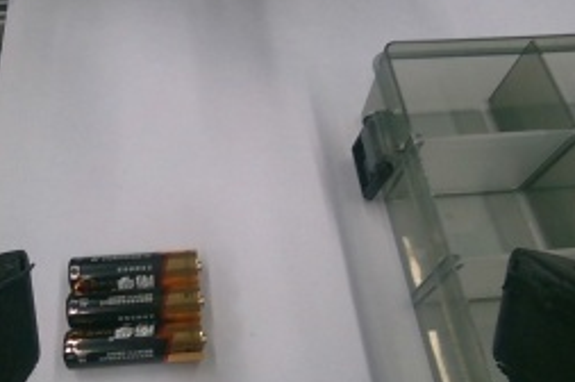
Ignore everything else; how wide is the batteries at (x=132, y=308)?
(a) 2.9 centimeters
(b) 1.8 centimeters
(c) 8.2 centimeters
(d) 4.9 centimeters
(d)

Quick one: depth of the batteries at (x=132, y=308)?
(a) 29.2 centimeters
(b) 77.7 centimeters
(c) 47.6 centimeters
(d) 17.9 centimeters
(d)

